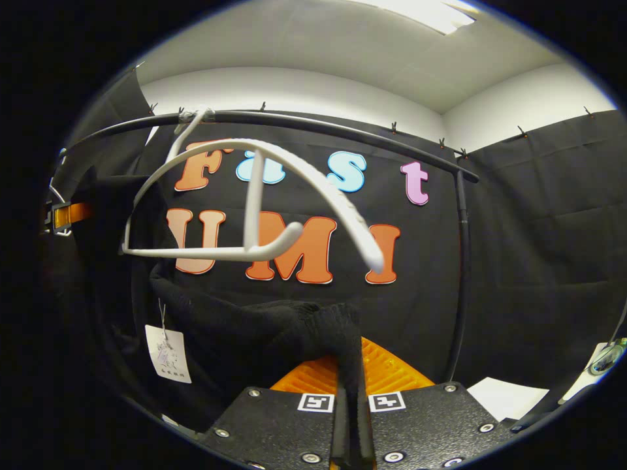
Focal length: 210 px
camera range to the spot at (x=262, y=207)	87 cm
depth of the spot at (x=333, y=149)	102 cm
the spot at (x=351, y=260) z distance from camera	89 cm
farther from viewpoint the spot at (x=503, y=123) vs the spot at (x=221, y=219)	The spot at (x=503, y=123)
